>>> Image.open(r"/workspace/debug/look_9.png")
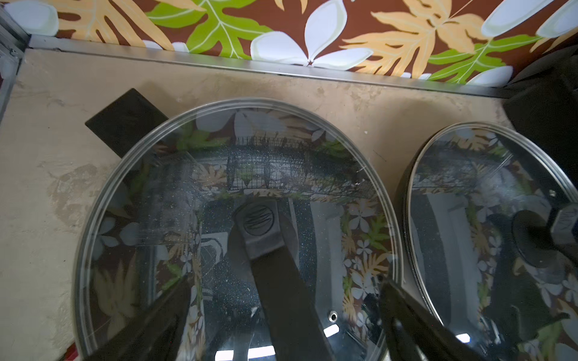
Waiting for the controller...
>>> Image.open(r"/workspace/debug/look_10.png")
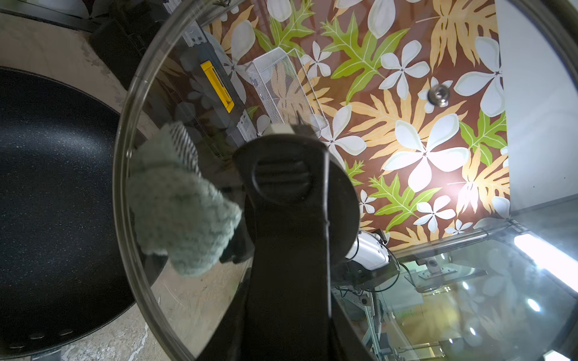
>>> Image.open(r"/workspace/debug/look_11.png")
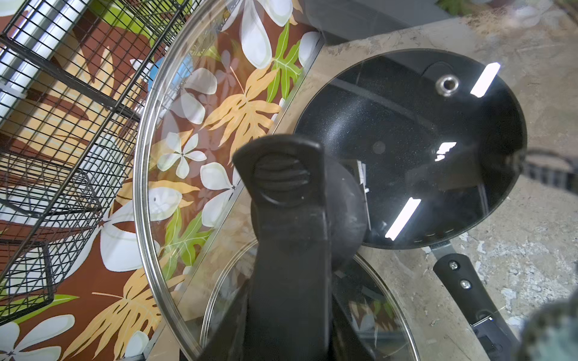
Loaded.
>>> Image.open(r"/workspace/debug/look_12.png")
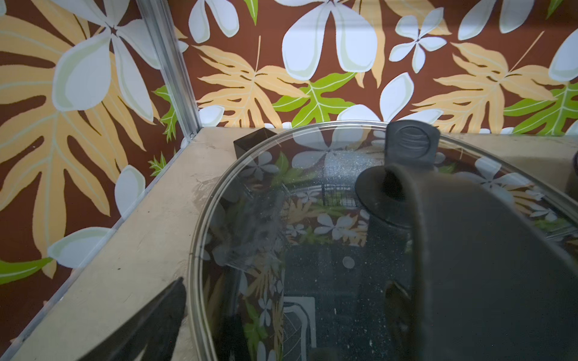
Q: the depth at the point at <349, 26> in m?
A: 0.376 m
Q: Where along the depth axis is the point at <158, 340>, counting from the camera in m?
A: 0.076 m
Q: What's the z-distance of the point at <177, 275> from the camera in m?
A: 0.224 m
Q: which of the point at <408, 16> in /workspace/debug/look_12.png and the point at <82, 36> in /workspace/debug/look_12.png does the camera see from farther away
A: the point at <408, 16> in /workspace/debug/look_12.png
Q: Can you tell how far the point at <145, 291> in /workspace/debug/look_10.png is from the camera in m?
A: 0.160 m
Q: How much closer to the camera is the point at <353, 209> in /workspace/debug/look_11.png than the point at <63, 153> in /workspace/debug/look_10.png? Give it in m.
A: 0.223 m
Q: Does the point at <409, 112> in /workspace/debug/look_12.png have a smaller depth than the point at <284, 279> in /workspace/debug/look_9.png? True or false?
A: false
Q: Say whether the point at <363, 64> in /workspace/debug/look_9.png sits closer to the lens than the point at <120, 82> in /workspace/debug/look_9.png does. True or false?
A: false
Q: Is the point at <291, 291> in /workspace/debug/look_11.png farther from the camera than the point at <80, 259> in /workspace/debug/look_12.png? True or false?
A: false
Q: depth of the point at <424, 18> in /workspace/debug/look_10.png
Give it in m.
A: 0.576 m
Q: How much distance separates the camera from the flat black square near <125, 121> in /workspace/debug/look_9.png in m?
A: 0.247 m
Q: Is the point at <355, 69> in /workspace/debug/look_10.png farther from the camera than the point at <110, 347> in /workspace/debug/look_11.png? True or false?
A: true
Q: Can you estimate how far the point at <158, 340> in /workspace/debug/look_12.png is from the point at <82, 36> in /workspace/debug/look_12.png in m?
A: 0.377 m
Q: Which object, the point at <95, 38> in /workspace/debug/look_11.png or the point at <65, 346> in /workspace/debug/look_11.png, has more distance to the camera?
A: the point at <65, 346> in /workspace/debug/look_11.png
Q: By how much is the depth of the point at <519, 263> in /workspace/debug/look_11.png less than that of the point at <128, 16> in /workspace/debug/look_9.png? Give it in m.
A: 0.046 m
